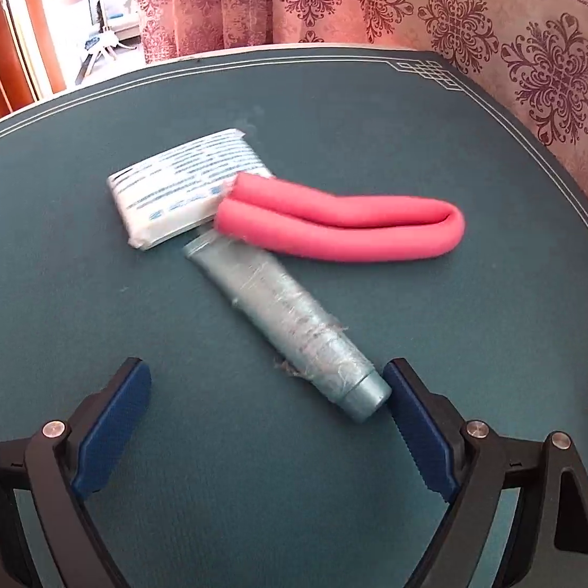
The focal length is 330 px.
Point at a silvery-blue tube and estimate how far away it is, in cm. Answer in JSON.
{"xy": [284, 318], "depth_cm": 11.7}
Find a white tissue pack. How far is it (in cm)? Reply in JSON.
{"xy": [181, 188], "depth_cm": 14.3}
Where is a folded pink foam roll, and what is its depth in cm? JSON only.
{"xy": [345, 222], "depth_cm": 13.9}
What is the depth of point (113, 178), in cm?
15.4
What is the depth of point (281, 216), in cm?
13.0
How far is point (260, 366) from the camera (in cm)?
12.0
